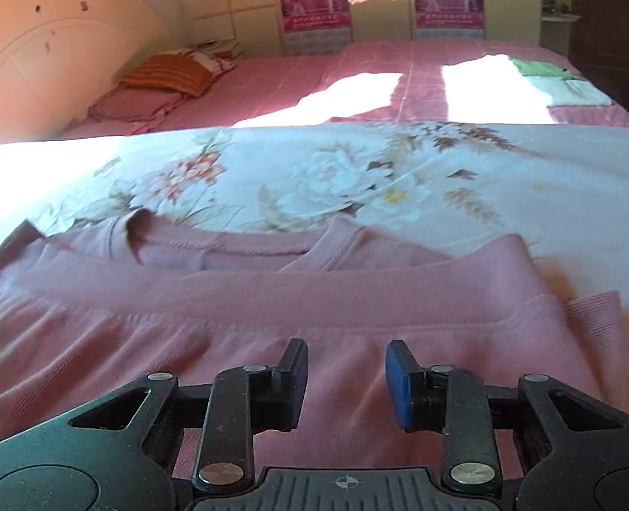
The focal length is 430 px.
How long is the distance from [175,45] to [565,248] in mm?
2406

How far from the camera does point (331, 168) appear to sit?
1.203 ft

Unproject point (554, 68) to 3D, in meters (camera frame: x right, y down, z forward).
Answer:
(0.802, -0.635, 1.184)

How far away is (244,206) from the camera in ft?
1.116

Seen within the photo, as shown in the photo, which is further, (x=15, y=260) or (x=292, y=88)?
(x=292, y=88)

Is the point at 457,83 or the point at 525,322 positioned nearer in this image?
the point at 525,322

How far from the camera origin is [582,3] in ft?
6.663

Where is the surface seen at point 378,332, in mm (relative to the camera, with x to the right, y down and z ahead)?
(33, 40, 220)

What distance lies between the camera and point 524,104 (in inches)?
38.88

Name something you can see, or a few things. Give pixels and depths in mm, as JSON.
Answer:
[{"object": "striped pillow", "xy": [170, 74], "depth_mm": 1599}, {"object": "pink cover", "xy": [462, 79], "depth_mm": 1180}, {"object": "rounded cream headboard", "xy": [26, 51], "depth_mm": 1147}]

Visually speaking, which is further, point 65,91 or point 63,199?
point 65,91

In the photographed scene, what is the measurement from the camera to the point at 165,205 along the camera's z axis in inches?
14.32

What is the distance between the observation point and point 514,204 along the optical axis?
29.1 centimetres

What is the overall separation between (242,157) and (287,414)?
0.339 meters

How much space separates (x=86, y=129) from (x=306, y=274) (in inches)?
61.25

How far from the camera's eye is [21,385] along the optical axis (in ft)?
0.639

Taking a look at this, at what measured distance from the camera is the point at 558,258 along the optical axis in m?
0.243

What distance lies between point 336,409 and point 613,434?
5.62 inches
